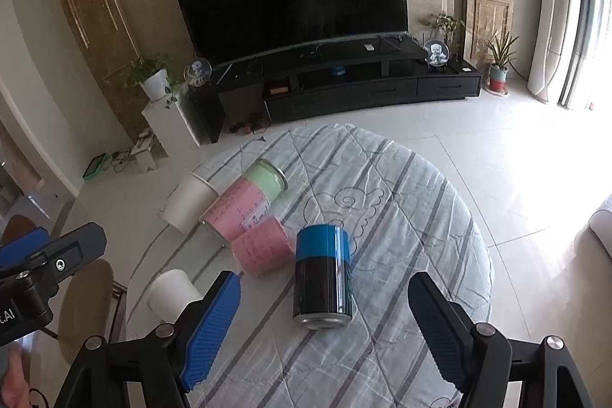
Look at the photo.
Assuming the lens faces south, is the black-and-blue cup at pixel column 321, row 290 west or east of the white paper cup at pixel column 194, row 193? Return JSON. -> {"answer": "west"}
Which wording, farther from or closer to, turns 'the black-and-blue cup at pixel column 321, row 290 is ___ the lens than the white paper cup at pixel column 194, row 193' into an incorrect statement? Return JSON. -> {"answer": "farther from"}
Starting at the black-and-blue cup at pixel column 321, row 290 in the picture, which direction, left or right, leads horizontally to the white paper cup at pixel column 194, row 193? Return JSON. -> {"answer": "left"}
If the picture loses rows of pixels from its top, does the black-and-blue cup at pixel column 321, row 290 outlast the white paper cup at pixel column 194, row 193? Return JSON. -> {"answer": "yes"}
